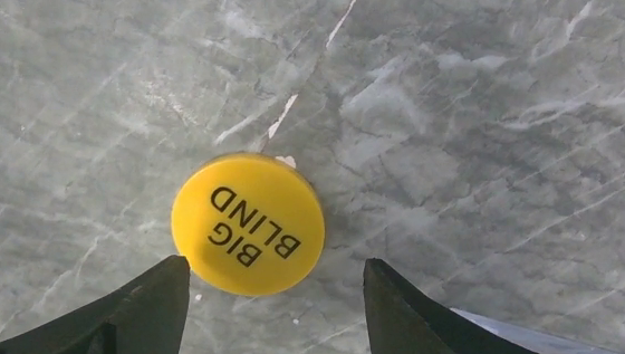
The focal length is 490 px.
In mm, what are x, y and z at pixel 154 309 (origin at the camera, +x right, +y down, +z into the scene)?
(-37, 31, 109)

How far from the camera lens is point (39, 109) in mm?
150

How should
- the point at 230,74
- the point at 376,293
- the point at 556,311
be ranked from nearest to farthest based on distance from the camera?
the point at 376,293 → the point at 230,74 → the point at 556,311

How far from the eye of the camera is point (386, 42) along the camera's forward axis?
13.8 cm

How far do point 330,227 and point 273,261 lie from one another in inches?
0.87

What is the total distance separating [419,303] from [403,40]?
74mm

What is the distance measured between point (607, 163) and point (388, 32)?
77 millimetres

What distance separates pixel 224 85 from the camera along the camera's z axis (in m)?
0.145

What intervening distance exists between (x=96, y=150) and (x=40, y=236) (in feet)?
0.137

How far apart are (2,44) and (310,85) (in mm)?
93

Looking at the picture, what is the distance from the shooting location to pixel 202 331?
7.01 inches

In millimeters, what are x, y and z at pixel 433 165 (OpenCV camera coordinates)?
(37, -3, 151)

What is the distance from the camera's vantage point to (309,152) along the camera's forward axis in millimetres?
151

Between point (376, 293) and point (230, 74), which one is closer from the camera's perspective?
point (376, 293)

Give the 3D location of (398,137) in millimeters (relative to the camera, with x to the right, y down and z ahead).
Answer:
(26, -12, 148)

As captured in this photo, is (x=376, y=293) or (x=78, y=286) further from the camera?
(x=78, y=286)

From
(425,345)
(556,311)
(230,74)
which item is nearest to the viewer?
(425,345)

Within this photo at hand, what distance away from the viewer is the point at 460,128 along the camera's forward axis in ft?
0.479

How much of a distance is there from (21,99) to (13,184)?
0.101 ft

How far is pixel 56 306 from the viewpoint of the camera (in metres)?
0.177

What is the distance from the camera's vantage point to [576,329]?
170 mm

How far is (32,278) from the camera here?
0.568 feet
